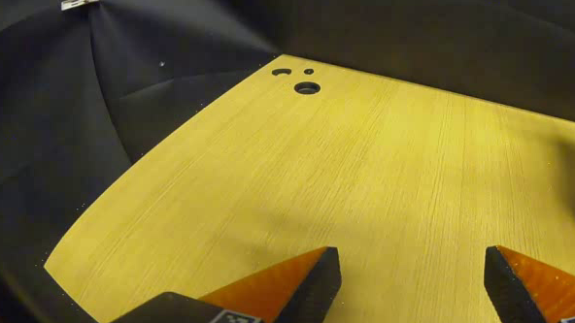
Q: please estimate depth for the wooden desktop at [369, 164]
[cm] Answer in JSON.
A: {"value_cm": 44.9}
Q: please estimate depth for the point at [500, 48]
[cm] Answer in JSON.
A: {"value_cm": 43.3}
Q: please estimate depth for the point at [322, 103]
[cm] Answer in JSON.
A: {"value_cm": 57.7}
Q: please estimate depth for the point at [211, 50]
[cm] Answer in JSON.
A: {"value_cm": 70.5}
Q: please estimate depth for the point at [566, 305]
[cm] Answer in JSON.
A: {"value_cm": 6.8}
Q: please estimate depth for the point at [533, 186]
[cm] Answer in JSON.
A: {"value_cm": 37.6}
